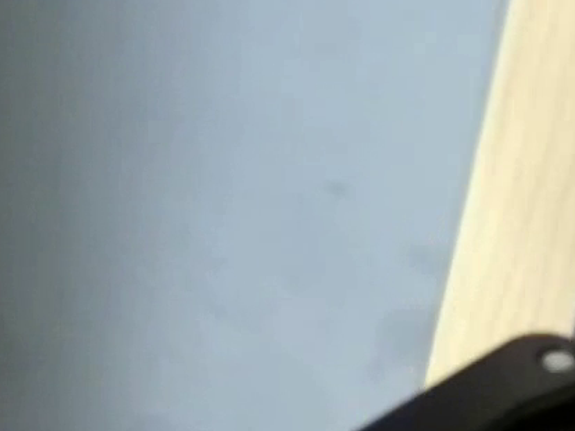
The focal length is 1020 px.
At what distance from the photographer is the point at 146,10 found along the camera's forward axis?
0.37m

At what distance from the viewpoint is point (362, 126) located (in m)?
0.37

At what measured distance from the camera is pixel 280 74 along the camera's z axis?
1.212 ft

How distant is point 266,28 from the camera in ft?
1.19

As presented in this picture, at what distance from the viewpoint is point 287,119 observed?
0.38 m

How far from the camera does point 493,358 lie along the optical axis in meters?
0.12

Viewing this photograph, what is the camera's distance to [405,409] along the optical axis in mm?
111
